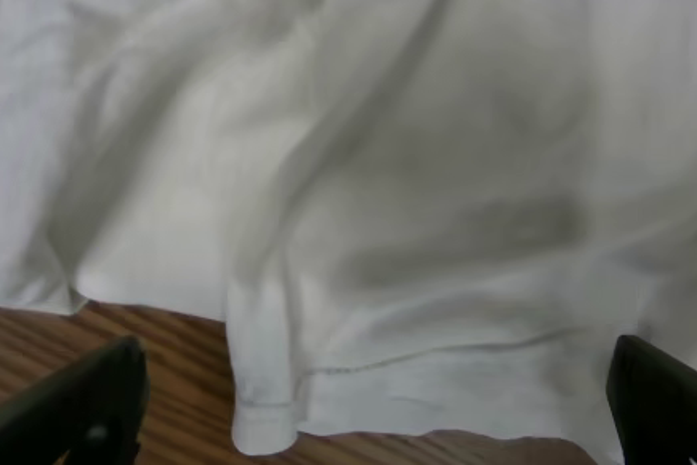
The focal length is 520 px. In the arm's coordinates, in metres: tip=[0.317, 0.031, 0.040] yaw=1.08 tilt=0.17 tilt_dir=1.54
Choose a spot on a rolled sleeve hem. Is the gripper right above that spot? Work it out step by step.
Rolled sleeve hem: at (269, 401)
Going straight down, the gripper lands at: (348, 229)
Error right in the picture ≈ -0.024 m
Error up in the picture ≈ -0.054 m
Picture right, in the arm's axes = (cos(yaw), sin(yaw)) = (cos(1.08), sin(1.08)) = (0.471, 0.882)
Picture up, in the arm's axes = (-sin(yaw), cos(yaw)) = (-0.882, 0.471)
Move = error right * picture right + error up * picture up = -0.024 * (0.471, 0.882) + (-0.054) * (-0.882, 0.471) = (0.036, -0.047) m
Goal = tip + move = (0.317, 0.031) + (0.036, -0.047) = (0.353, -0.016) m
Length of the move = sqrt(0.036^2 + (-0.047)^2) = 0.059 m
Lined up (within 0.02 m)? 0.059 >= 0.02, so no
